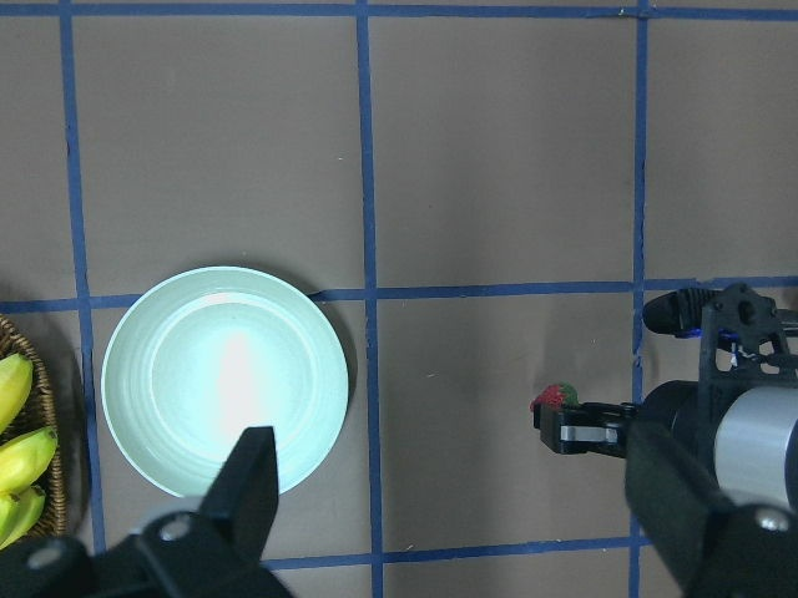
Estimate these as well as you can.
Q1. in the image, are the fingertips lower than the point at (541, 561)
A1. No

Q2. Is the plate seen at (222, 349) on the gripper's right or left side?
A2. Left

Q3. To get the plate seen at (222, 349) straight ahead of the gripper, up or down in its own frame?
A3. Down

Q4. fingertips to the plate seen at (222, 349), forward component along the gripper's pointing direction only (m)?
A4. Approx. 0.320 meters

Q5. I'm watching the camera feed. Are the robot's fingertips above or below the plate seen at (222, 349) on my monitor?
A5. Below

